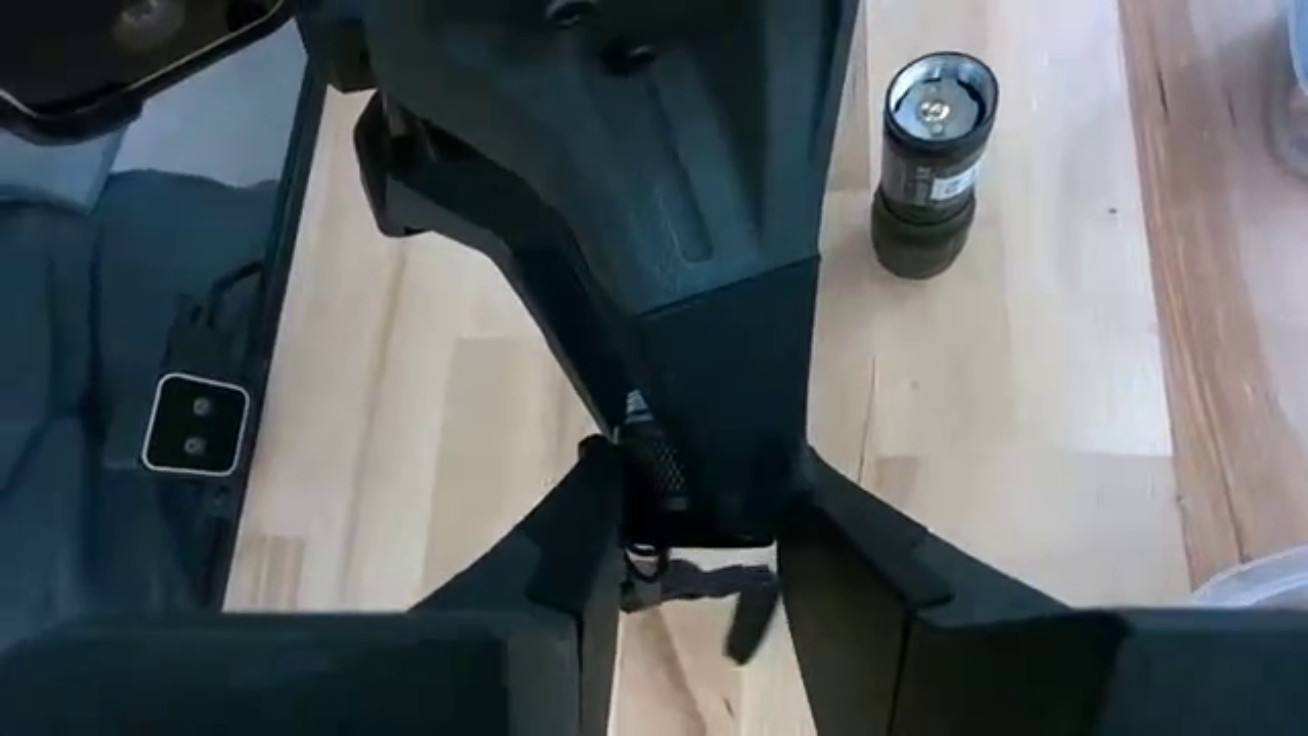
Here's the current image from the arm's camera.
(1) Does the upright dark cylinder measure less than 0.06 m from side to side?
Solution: Yes.
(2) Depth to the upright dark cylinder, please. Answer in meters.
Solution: 0.179 m.
